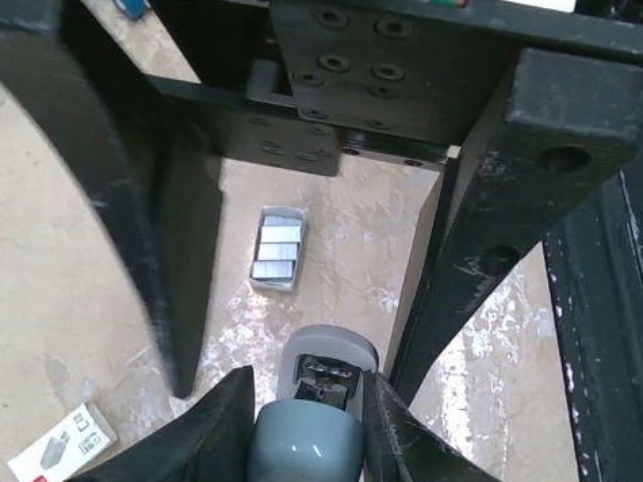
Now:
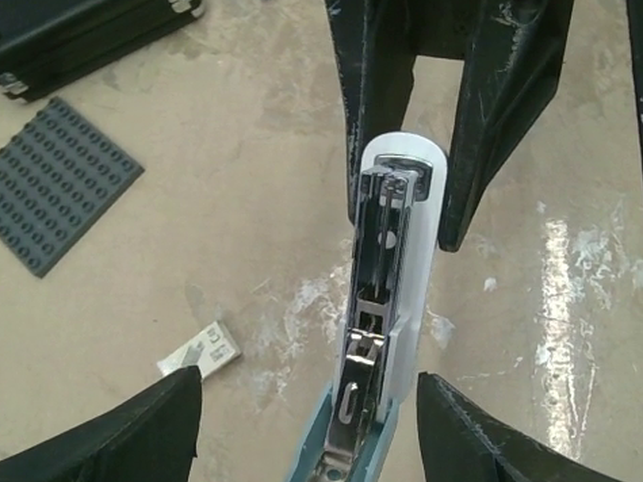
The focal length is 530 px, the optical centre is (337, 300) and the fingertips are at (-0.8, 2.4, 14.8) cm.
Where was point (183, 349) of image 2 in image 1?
[43, 441]
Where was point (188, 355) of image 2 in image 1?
[50, 448]
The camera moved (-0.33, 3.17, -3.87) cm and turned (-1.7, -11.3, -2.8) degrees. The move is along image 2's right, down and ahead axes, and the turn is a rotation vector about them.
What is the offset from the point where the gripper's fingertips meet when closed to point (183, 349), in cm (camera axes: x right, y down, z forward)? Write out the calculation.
Match in image 1: (43, 441)
Lens distortion: small
Corrected for the turn = (43, 441) rotated by (1.7, 11.3, 2.8) degrees = (164, 403)
Parallax in y = 403 - 349 = 54 px
Pixels from centre = 403 - 300 = 103 px
Depth = (focal length * move down - pixels from centre * move ahead) / parallax = (530 * 3.17 - 103 * (-3.87)) / 54 = (1680.1 - (-398.61)) / 54 = 2078.71 / 54 = 38.5 cm
Right of the camera = (x - centre x) * depth / focal length = (183 - 337) * 38.5 / 530 = -11.2 cm
Down from the camera = (y - centre y) * depth / focal length = (349 - 300) * 38.5 / 530 = 3.6 cm
Offset = (right, down, depth) - fingertips = (-11.2, 3.6, 38.5) - (-0.8, 2.4, 14.8) = (-10.4, 1.2, 23.7) cm
Would the fingertips close on that exact spot? no
